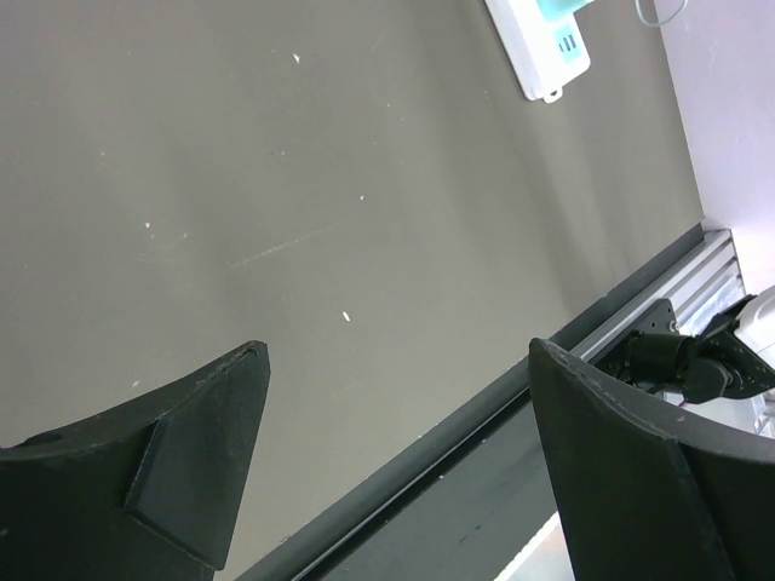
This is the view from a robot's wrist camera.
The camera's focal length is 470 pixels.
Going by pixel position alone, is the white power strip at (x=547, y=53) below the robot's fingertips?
no

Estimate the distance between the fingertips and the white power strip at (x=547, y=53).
16.0in

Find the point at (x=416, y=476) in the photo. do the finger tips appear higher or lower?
higher

